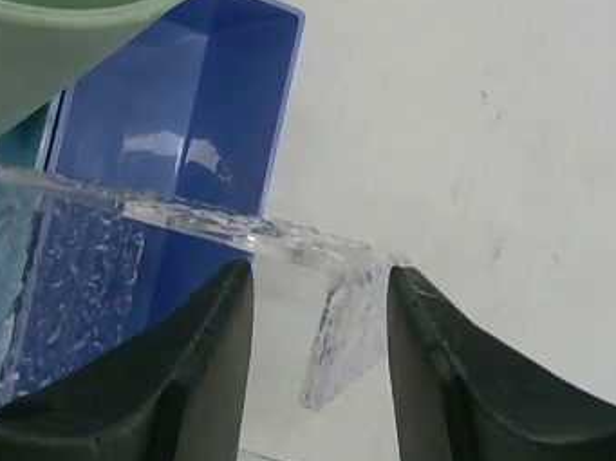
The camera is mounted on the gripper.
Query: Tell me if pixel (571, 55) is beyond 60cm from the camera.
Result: No
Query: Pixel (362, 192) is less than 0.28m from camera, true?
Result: No
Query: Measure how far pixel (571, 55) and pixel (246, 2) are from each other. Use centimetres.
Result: Somewhere around 27cm.
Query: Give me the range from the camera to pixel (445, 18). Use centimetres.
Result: Estimated at 37cm.
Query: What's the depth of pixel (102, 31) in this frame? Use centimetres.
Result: 12cm.
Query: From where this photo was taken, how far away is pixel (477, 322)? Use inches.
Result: Maybe 16in.
